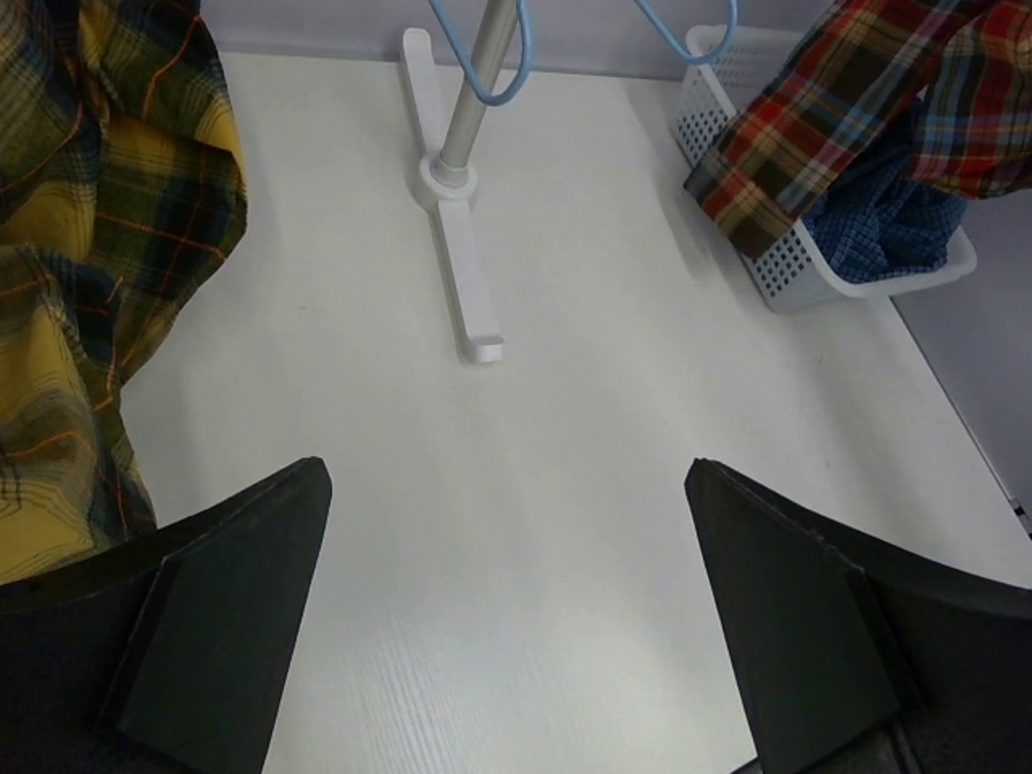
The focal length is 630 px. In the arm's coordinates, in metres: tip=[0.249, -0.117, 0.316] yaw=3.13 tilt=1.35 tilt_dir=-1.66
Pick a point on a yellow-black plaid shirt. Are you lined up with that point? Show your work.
Yellow-black plaid shirt: at (123, 205)
Where the gripper would land, going straight down: (344, 621)
Offset right in the picture ≈ -0.176 m
Offset up in the picture ≈ 0.225 m
Picture right, in the arm's axes = (cos(yaw), sin(yaw)) = (cos(3.13), sin(3.13)) = (-1.000, 0.012)
Picture up, in the arm's axes = (-sin(yaw), cos(yaw)) = (-0.012, -1.000)
Move = offset right · picture right + offset up · picture up = -0.176 · (-1.000, 0.012) + 0.225 · (-0.012, -1.000) = (0.173, -0.227) m
Target = tip + move = (0.249, -0.117) + (0.173, -0.227) = (0.422, -0.344) m
Distance to move = √(0.173² + (-0.227)²) = 0.285 m
Lined up (within 0.02 m)? 0.285 ≥ 0.02, so no
